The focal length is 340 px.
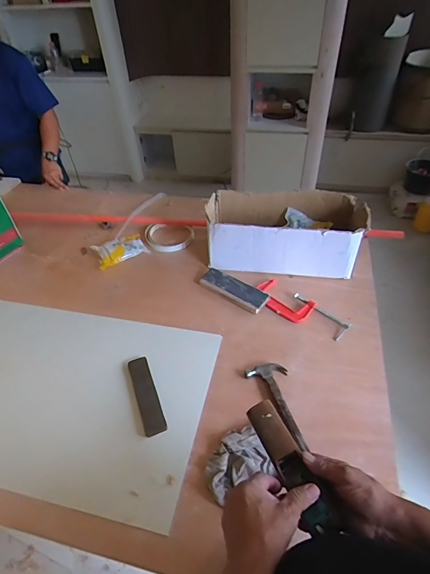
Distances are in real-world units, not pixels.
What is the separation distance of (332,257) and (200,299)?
40.8 cm

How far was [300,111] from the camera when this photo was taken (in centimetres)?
216.7

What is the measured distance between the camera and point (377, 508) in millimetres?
434

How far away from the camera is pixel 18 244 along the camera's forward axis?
1.227 meters

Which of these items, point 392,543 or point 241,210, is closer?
point 392,543

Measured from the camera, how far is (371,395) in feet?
2.628

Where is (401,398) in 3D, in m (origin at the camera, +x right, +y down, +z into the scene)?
(0.907, 0.543, 1.671)

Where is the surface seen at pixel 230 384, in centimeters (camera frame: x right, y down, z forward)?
(3.7, 23.2, 81.9)

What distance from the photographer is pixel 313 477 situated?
1.586 feet

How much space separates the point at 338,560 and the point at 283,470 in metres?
0.118

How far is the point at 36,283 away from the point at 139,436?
0.665 metres

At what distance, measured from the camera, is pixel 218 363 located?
2.854 feet

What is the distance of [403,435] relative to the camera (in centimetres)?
154.1

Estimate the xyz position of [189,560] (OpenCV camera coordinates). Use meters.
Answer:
(-0.044, 0.475, 0.597)

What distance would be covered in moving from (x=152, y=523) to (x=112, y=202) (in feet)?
3.885

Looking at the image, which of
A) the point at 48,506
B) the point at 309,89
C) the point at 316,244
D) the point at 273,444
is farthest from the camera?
the point at 309,89

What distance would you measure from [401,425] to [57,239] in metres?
1.673

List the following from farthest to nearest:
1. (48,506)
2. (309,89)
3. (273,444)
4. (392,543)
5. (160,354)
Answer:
(309,89) > (160,354) > (48,506) > (273,444) > (392,543)

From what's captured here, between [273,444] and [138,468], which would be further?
[138,468]

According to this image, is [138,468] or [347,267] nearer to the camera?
[138,468]

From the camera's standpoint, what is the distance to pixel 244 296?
1002mm

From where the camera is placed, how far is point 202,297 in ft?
3.379

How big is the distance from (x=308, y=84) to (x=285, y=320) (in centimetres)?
166.5
